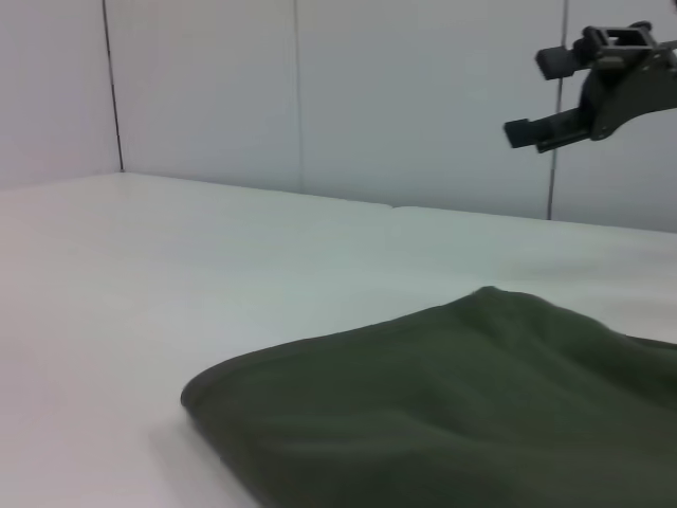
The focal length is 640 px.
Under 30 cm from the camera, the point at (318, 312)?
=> No
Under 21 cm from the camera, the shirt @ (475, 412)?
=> No
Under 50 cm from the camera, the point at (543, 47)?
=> No
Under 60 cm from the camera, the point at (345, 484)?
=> Yes
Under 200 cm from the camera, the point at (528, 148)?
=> Yes
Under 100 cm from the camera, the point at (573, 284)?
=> Yes
